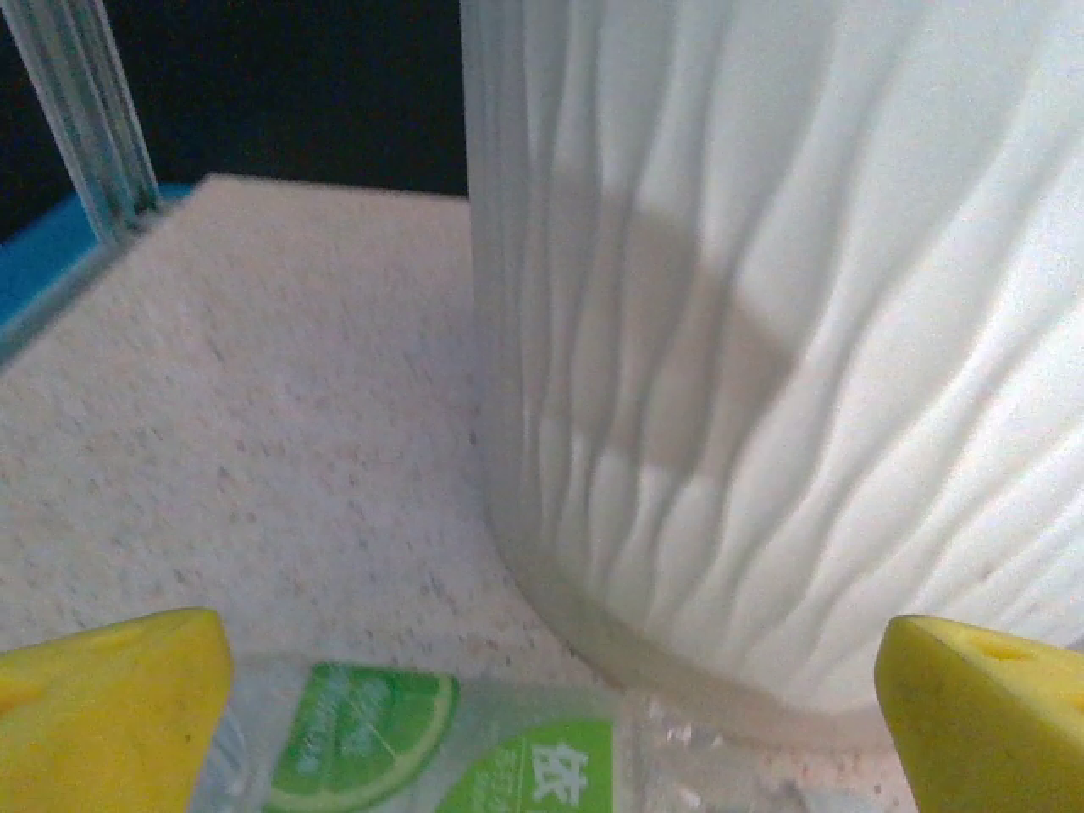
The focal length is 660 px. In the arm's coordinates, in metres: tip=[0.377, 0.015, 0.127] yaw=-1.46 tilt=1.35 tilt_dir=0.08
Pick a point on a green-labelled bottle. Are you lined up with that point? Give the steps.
Green-labelled bottle: at (508, 756)
Where the gripper would land if it went straight down: (520, 809)
Gap right in the image ≈ -0.003 m
Gap up in the image ≈ 0.010 m
Image right, in the arm's axes = (cos(yaw), sin(yaw)) = (cos(-1.46), sin(-1.46)) = (0.111, -0.994)
Image up, in the arm's axes = (-sin(yaw), cos(yaw)) = (0.994, 0.111)
Move = gap right × image right + gap up × image up = -0.003 × (0.111, -0.994) + 0.010 × (0.994, 0.111) = (0.010, 0.004) m
New position = tip + move = (0.377, 0.015) + (0.010, 0.004) = (0.387, 0.019) m
Length of the move = √(0.010² + 0.004²) = 0.011 m
Lined up (within 0.02 m)? 0.011 < 0.02, so yes
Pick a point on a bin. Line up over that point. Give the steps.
Bin: at (763, 339)
Where the gripper would land if it went straight down: (520, 809)
Gap right in the image ≈ 0.032 m
Gap up in the image ≈ 0.042 m
Image right, in the arm's axes = (cos(yaw), sin(yaw)) = (cos(-1.46), sin(-1.46)) = (0.111, -0.994)
Image up, in the arm's axes = (-sin(yaw), cos(yaw)) = (0.994, 0.111)
Move = gap right × image right + gap up × image up = 0.032 × (0.111, -0.994) + 0.042 × (0.994, 0.111) = (0.045, -0.027) m
New position = tip + move = (0.377, 0.015) + (0.045, -0.027) = (0.422, -0.012) m
Length of the move = √(0.045² + (-0.027)²) = 0.052 m
Lined up before moving (within 0.02 m)? 0.052 ≥ 0.02, so no
